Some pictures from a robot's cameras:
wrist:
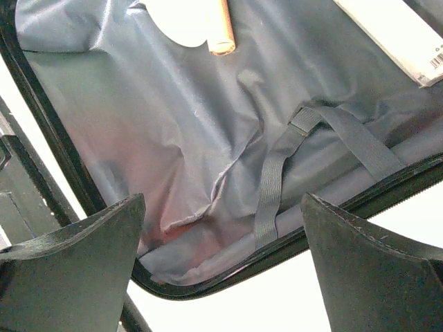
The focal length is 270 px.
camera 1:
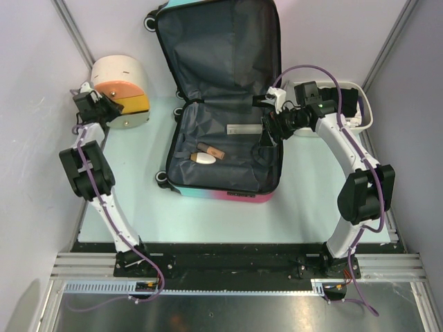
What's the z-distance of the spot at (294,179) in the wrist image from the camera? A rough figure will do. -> 280 mm.
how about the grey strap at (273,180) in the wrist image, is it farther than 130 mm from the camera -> Yes.
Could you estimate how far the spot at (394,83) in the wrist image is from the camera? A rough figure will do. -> 272 mm.
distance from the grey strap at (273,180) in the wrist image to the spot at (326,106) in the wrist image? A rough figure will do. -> 90 mm.
